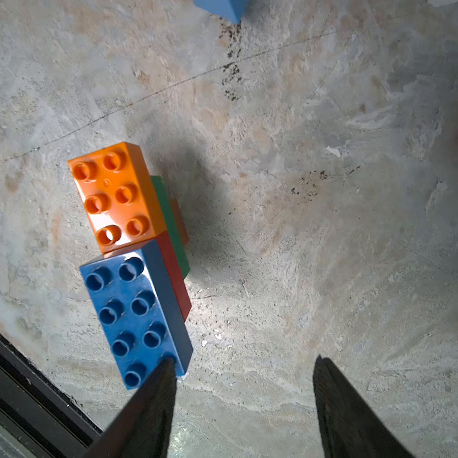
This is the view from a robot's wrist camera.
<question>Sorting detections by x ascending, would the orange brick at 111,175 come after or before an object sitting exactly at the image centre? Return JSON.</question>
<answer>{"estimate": "before"}</answer>
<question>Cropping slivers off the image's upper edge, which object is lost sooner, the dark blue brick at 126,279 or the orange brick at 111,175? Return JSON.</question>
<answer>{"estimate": "the orange brick"}</answer>
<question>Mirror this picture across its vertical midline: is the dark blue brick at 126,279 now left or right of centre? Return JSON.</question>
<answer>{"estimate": "right"}</answer>
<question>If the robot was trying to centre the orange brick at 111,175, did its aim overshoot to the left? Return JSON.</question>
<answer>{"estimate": "no"}</answer>
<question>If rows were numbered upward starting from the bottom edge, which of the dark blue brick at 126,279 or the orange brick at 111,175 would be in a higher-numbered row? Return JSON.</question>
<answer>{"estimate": "the orange brick"}</answer>
